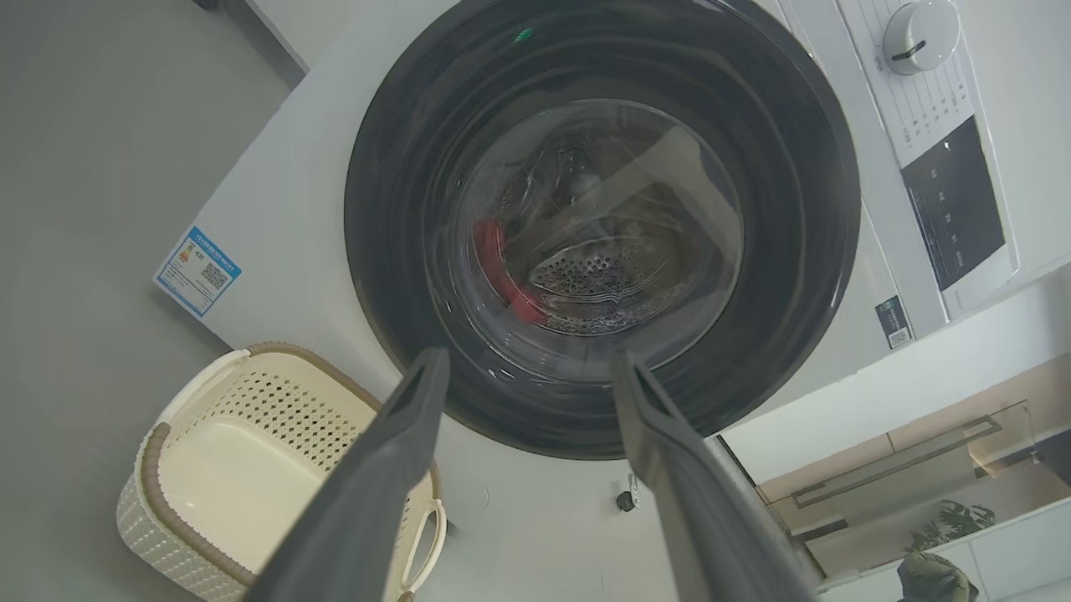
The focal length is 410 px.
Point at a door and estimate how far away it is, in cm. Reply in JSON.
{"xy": [394, 210], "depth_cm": 35.3}
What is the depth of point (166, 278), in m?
0.41
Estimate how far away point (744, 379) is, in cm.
39.5
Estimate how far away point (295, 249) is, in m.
0.39
